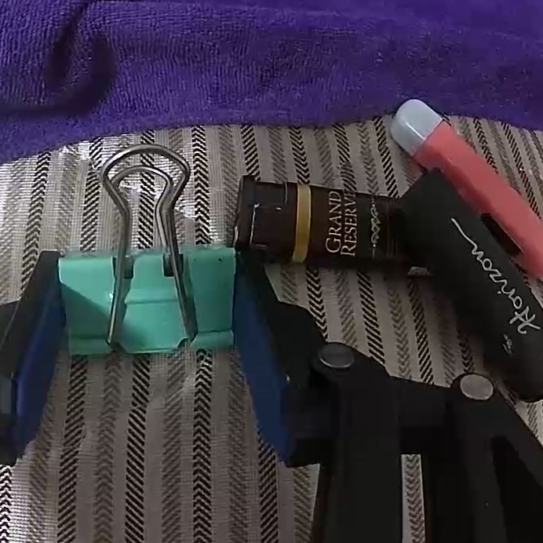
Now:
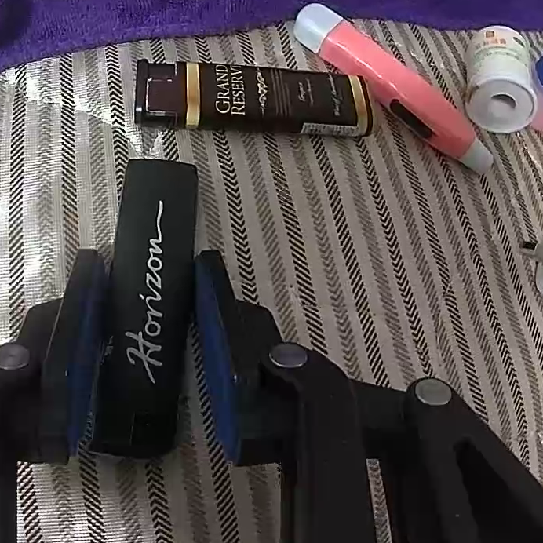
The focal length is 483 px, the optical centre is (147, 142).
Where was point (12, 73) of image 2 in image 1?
[85, 146]
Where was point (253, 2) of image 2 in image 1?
[356, 95]
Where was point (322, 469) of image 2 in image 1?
on the gripper
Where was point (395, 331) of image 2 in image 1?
hidden
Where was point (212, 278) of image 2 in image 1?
on the gripper
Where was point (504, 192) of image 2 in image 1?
out of view
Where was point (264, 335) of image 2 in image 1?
on the gripper
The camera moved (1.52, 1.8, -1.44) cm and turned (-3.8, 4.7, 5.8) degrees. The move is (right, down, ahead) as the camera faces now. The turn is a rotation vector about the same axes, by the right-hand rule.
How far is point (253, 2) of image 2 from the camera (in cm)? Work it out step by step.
Same point in image 1: (356, 95)
Lens distortion: too large to triangulate
Depth by eye ≈ 15.9 cm
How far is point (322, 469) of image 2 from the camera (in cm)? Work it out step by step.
Same point in image 1: it moves with the camera, so can't triangulate
Depth by eye ≈ 5.0 cm
